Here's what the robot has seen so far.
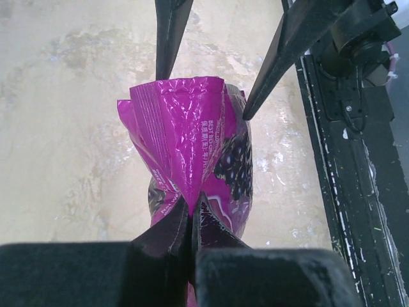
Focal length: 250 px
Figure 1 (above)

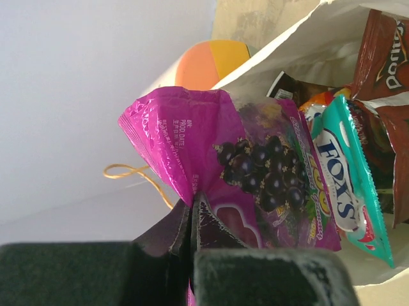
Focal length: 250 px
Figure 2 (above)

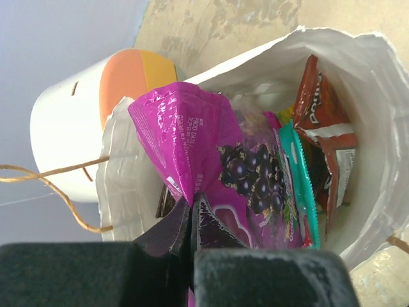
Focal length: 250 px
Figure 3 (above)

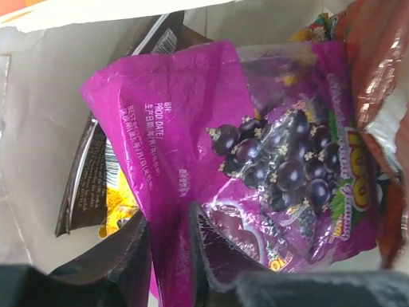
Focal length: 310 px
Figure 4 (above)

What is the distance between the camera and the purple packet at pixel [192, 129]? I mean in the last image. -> 0.134 m
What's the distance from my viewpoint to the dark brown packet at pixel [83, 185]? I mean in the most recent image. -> 0.199 m
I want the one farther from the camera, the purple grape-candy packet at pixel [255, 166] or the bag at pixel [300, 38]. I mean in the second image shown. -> The bag
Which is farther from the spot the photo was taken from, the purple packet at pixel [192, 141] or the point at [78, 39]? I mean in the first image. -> The point at [78, 39]
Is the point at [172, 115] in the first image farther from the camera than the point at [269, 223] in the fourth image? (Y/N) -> N
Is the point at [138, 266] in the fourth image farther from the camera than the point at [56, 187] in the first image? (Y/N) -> N
